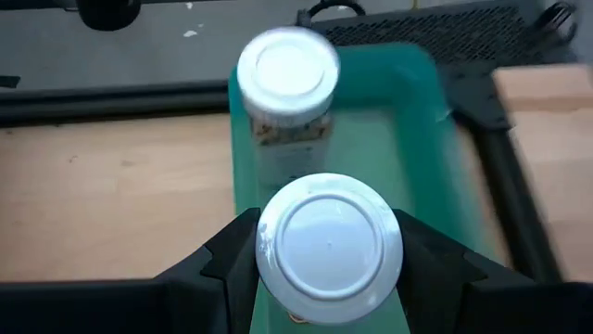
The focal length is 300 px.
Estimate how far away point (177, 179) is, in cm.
22.8
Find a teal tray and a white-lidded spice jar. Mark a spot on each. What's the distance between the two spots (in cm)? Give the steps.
Teal tray: at (394, 139), depth ≈ 24.0 cm
White-lidded spice jar: at (289, 63), depth ≈ 13.6 cm
Offset in the image plane ≈ 8.4 cm
Depth offset = 24.0 − 13.6 = 10.4 cm
Total distance = √(offset in the image plane² + depth offset²) = √(8.4² + 10.4²) = 13.4 cm
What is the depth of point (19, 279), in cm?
20.1
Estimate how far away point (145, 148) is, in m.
0.236
